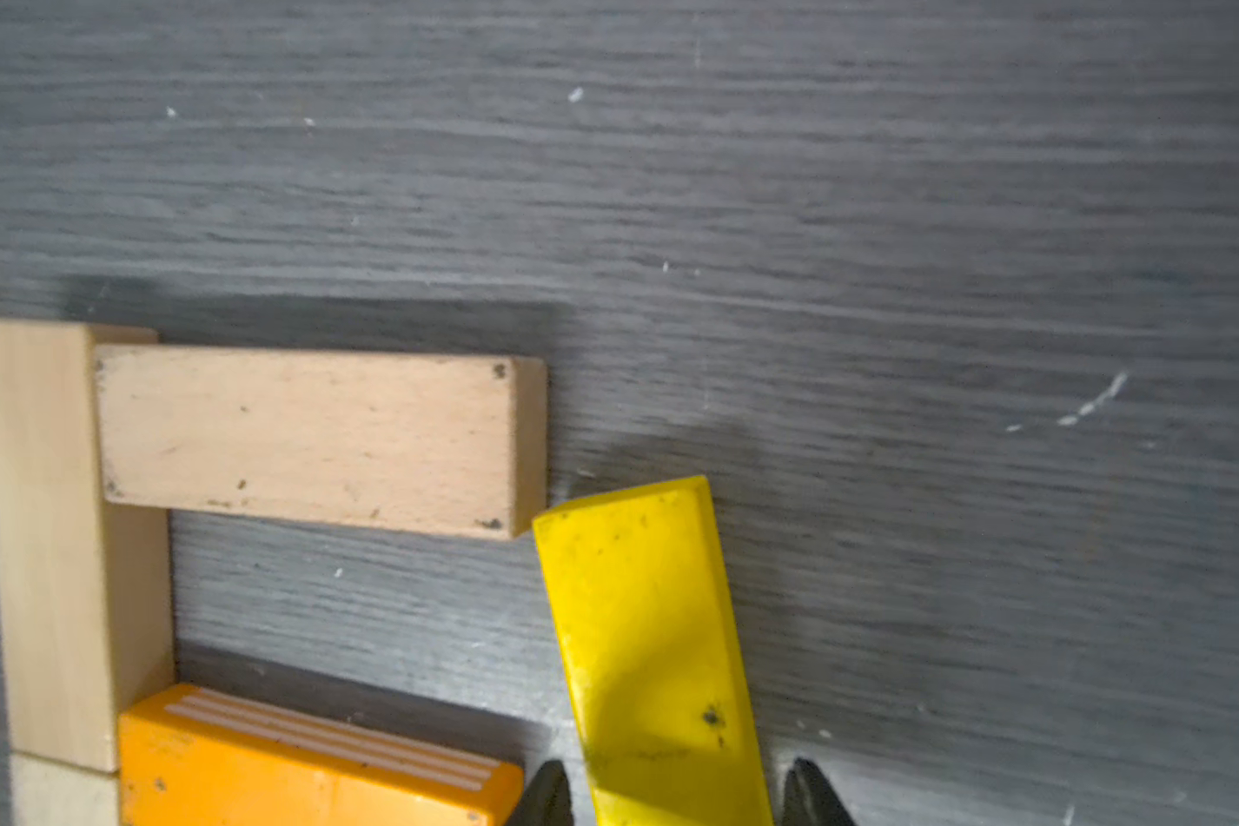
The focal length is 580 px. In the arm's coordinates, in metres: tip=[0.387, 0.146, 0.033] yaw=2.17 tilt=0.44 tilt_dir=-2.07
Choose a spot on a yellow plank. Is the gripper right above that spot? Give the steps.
Yellow plank: pixel (652, 631)
Where the gripper would land: (697, 782)
Error right in the picture ≈ -0.008 m
Error up in the picture ≈ 0.024 m
Picture right, in the arm's axes = (cos(yaw), sin(yaw)) = (cos(2.17), sin(2.17)) = (-0.564, 0.826)
Picture up, in the arm's axes = (-sin(yaw), cos(yaw)) = (-0.826, -0.564)
Move = error right × picture right + error up × picture up = -0.008 × (-0.564, 0.826) + 0.024 × (-0.826, -0.564) = (-0.015, -0.020) m
Goal = tip + move = (0.387, 0.146) + (-0.015, -0.020) = (0.372, 0.126) m
Distance to move = √((-0.015)² + (-0.020)²) = 0.025 m
Lined up (within 0.02 m)? 0.025 ≥ 0.02, so no
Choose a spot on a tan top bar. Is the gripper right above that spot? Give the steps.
Tan top bar: pixel (319, 439)
Where the gripper would land: (697, 782)
Error right in the picture ≈ -0.072 m
Error up in the picture ≈ 0.051 m
Picture right, in the arm's axes = (cos(yaw), sin(yaw)) = (cos(2.17), sin(2.17)) = (-0.564, 0.826)
Picture up, in the arm's axes = (-sin(yaw), cos(yaw)) = (-0.826, -0.564)
Move = error right × picture right + error up × picture up = -0.072 × (-0.564, 0.826) + 0.051 × (-0.826, -0.564) = (-0.002, -0.088) m
Goal = tip + move = (0.387, 0.146) + (-0.002, -0.088) = (0.385, 0.058) m
Distance to move = √((-0.002)² + (-0.088)²) = 0.088 m
Lined up (within 0.02 m)? 0.088 ≥ 0.02, so no
